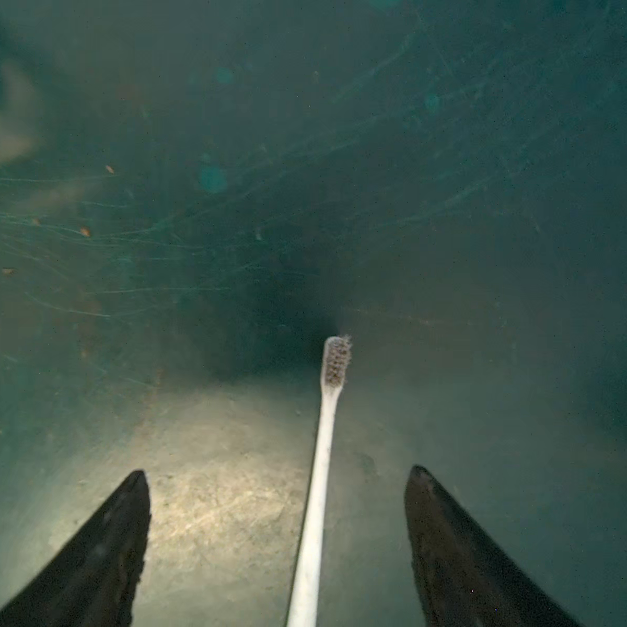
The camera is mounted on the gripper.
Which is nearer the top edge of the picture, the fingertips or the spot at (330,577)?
the fingertips
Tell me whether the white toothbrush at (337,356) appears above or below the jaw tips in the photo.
above
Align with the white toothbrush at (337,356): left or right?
right
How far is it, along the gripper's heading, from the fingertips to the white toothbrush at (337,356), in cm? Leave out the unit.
7.1
